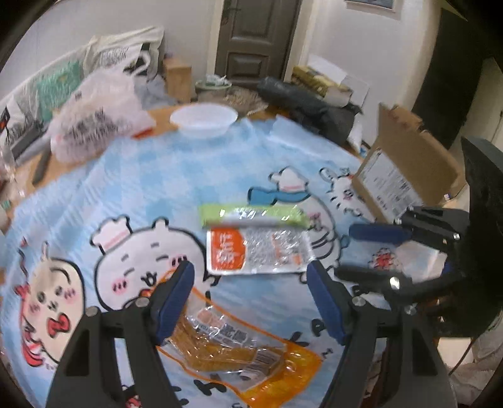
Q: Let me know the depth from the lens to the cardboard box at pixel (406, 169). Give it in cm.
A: 20.8 cm
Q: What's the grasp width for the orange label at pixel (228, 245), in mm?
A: 39 mm
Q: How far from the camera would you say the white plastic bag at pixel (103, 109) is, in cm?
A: 22.1 cm
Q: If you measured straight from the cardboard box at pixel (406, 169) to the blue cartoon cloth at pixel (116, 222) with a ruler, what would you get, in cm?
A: 41.3 cm
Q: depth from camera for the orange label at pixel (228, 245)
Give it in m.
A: 0.215 m
